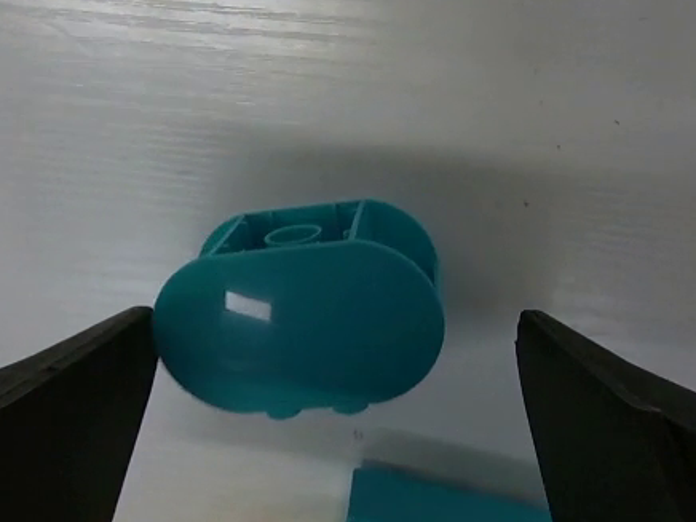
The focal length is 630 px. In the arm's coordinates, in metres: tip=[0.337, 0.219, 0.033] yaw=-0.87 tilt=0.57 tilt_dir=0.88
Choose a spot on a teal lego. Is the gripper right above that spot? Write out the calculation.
Teal lego: at (304, 307)
Where the gripper would land: (334, 323)
Error right in the image ≈ -0.001 m
Error up in the image ≈ 0.014 m
Image right, in the arm's axes = (cos(yaw), sin(yaw)) = (cos(-0.87), sin(-0.87)) = (0.645, -0.764)
Image up, in the arm's axes = (-sin(yaw), cos(yaw)) = (0.764, 0.645)
Move = error right × image right + error up × image up = -0.001 × (0.645, -0.764) + 0.014 × (0.764, 0.645) = (0.010, 0.010) m
Goal = tip + move = (0.337, 0.219) + (0.010, 0.010) = (0.347, 0.229) m
Distance to move = √(0.010² + 0.010²) = 0.014 m
Lined up (within 0.02 m)? 0.014 < 0.02, so yes
